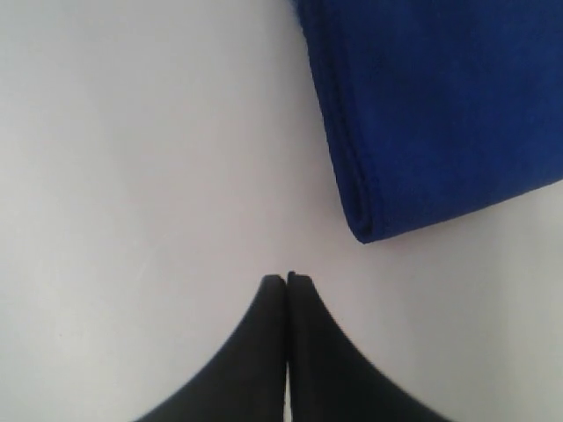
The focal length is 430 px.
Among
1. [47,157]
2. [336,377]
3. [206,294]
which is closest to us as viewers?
[336,377]

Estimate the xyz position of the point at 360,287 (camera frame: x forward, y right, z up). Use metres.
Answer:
(0.223, 0.041, -0.049)

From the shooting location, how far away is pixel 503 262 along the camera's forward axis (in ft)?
0.80

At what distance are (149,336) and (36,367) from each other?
0.05m

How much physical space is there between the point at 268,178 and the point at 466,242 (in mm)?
116

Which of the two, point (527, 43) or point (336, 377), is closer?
point (336, 377)

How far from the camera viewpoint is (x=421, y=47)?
189 mm

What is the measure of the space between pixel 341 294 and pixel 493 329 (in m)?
0.10

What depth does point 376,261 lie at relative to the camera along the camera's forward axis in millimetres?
223

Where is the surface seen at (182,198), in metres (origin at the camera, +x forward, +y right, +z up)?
(0.191, -0.043, -0.003)

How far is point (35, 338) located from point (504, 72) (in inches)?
9.33

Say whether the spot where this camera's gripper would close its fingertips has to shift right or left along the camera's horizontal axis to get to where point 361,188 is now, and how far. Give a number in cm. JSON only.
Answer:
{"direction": "right", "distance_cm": 3.4}

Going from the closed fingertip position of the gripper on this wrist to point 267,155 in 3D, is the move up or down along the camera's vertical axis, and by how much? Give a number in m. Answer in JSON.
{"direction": "up", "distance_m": 0.049}

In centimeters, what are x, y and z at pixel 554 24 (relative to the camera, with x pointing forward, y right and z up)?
(19.9, 12.5, 7.6)

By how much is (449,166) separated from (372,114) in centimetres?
4.3

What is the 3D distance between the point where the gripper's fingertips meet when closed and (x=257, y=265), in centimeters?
8.8

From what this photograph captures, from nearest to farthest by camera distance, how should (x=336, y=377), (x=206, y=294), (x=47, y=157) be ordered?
(x=336, y=377), (x=47, y=157), (x=206, y=294)

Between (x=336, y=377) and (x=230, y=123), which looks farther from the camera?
(x=230, y=123)

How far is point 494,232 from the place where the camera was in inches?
9.37

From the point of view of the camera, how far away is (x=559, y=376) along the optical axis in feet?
0.89

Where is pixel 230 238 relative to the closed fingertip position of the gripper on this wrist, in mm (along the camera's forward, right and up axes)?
(81, -24, 10)

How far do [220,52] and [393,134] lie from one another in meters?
0.08

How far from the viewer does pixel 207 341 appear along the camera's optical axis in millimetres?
208

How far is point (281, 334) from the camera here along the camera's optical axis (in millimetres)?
87

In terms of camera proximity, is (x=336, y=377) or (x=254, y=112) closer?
(x=336, y=377)

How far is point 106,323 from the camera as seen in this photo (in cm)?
19.4

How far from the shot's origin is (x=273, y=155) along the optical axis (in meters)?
0.20
